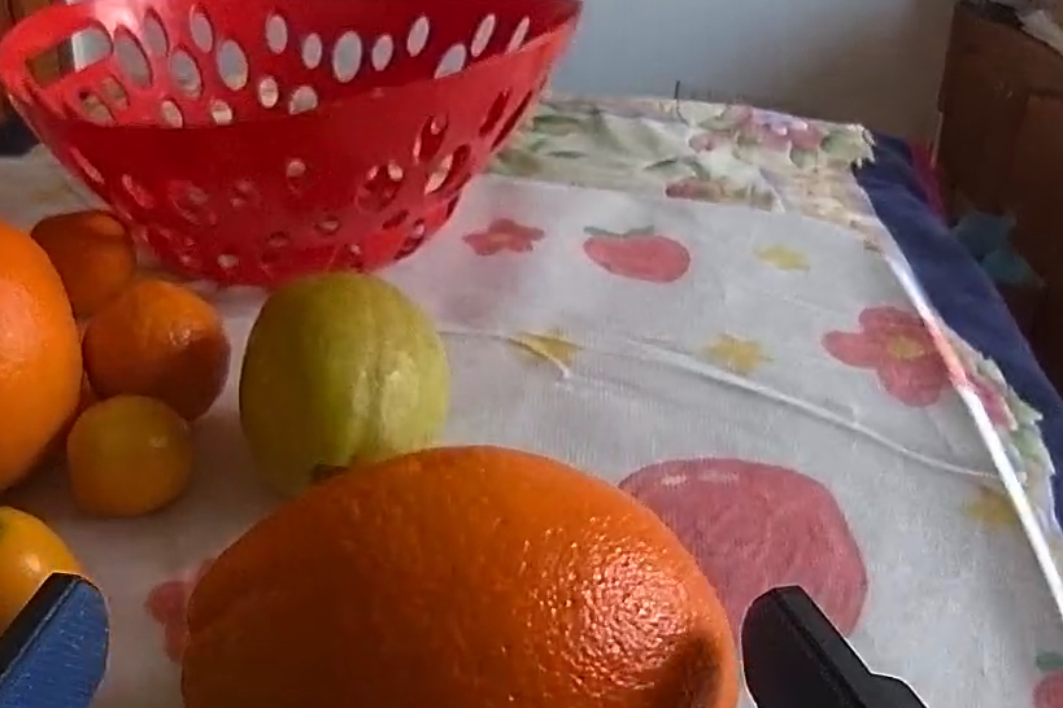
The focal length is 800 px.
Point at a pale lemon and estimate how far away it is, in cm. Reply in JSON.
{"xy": [344, 380], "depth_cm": 18.8}
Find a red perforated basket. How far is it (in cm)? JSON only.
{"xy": [292, 127], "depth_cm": 23.0}
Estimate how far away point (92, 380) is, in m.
0.222
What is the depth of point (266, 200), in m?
0.256
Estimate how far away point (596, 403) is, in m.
0.254
